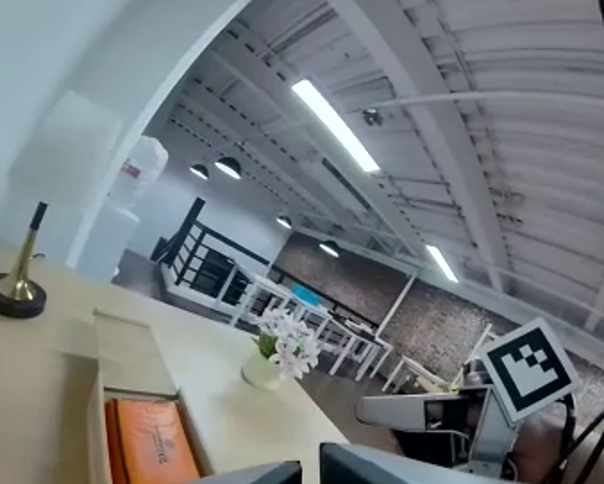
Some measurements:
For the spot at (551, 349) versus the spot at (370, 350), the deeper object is the spot at (370, 350).
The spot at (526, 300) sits 12.6 feet from the camera.
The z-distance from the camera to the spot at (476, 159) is 8.1 feet.
